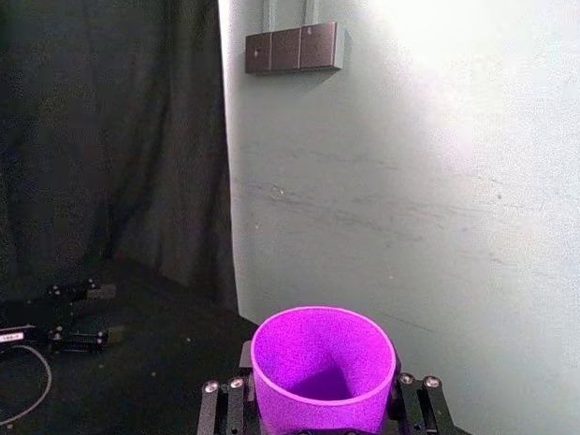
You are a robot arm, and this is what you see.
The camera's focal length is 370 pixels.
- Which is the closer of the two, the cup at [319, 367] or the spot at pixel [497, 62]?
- The cup at [319, 367]
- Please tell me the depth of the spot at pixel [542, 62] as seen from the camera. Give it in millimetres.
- 580 millimetres
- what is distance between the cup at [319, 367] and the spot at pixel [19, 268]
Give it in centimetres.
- 88.2 centimetres
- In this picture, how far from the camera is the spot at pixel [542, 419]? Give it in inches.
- 25.9 inches
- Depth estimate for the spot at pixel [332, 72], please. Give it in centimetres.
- 82.1 centimetres
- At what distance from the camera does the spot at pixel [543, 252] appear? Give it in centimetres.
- 61.6 centimetres
